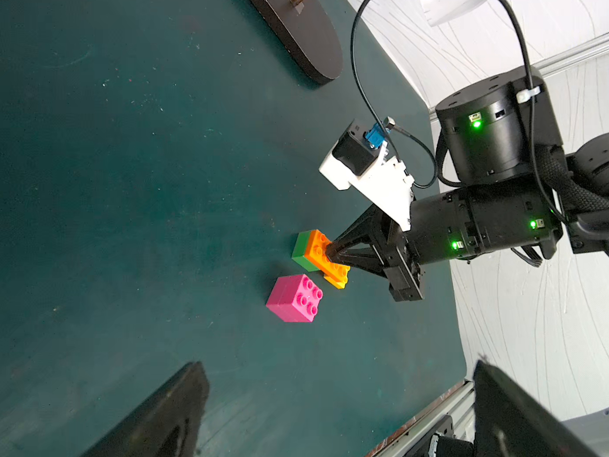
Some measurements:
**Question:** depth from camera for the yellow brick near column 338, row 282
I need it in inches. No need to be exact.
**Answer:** I'd estimate 14 inches.

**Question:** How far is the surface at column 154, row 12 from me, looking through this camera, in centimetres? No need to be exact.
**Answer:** The surface at column 154, row 12 sits about 26 centimetres away.

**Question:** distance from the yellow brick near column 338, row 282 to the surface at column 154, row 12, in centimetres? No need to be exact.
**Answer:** About 30 centimetres, straight-line.

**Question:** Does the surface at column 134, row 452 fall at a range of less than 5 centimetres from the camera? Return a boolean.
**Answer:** false

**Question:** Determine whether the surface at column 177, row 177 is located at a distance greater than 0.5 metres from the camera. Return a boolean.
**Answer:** false

